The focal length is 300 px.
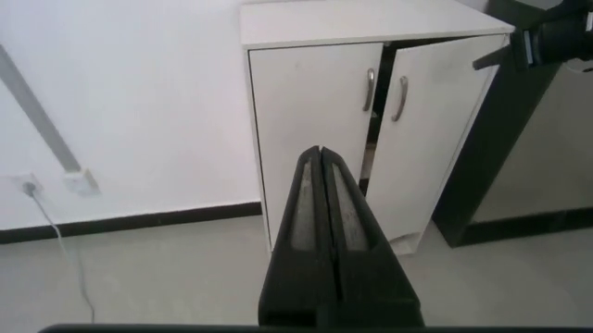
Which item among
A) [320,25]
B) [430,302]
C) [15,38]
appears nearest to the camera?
[320,25]

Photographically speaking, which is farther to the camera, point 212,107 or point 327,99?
point 212,107

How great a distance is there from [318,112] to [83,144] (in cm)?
75.1

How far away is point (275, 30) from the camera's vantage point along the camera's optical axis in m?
0.56

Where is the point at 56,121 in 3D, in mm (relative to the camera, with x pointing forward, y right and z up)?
(861, -682, 143)

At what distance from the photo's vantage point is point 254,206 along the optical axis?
1200 millimetres

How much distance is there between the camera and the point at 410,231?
1010 millimetres

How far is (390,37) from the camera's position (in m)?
0.55

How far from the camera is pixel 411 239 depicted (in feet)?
3.55

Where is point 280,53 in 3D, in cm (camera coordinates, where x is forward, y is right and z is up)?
(53.3, -2.6, 20.9)

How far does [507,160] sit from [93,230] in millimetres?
1425

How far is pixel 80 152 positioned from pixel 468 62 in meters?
1.08

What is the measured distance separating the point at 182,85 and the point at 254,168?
37.7 cm

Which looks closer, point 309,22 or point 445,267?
point 309,22

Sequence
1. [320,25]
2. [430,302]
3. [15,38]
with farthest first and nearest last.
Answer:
[430,302] > [15,38] > [320,25]

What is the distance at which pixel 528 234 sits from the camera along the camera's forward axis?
117.0cm

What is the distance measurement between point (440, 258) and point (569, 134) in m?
0.55

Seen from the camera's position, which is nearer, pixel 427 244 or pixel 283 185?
pixel 283 185

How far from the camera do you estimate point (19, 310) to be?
98.4 cm

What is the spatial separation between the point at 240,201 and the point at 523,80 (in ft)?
3.14

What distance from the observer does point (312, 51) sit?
54.3 cm

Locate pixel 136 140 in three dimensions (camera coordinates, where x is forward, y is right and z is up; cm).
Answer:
(93.9, -49.1, 9.7)

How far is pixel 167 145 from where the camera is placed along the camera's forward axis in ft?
3.17
